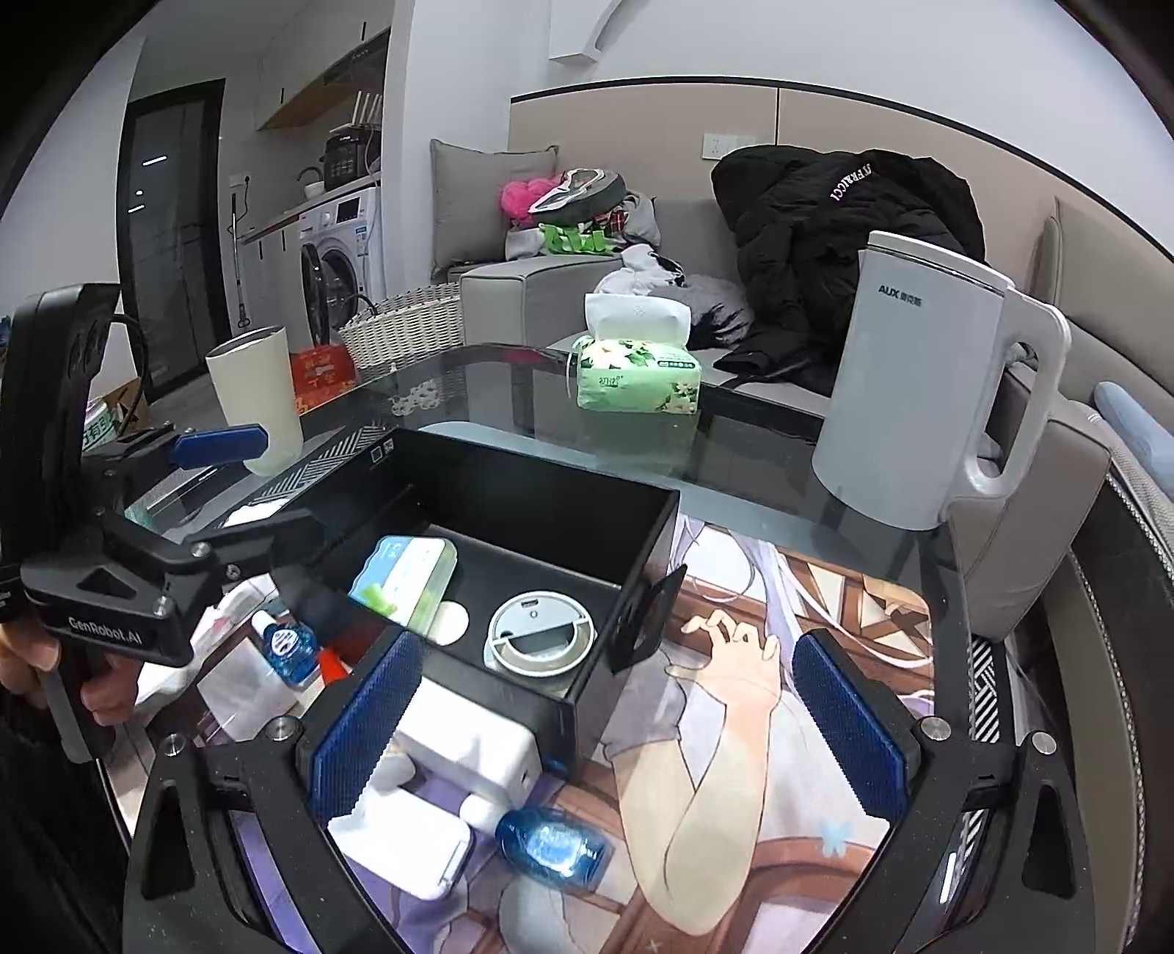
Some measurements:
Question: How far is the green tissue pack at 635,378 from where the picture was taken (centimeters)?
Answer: Seen from the camera, the green tissue pack at 635,378 lies at a depth of 41.8 centimeters.

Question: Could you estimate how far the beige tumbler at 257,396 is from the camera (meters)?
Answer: The camera is separated from the beige tumbler at 257,396 by 0.297 meters.

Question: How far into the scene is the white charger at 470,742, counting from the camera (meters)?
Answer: The white charger at 470,742 sits 0.132 meters from the camera.

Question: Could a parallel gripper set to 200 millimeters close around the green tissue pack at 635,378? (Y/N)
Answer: Y

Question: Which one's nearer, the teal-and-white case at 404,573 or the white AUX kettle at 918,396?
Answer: In this photo, of the teal-and-white case at 404,573 and the white AUX kettle at 918,396, the one closer to the camera is the teal-and-white case.

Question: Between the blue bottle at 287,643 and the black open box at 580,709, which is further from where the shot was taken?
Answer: Ranking the black open box at 580,709 and the blue bottle at 287,643 by depth, the farther comes out as the blue bottle.

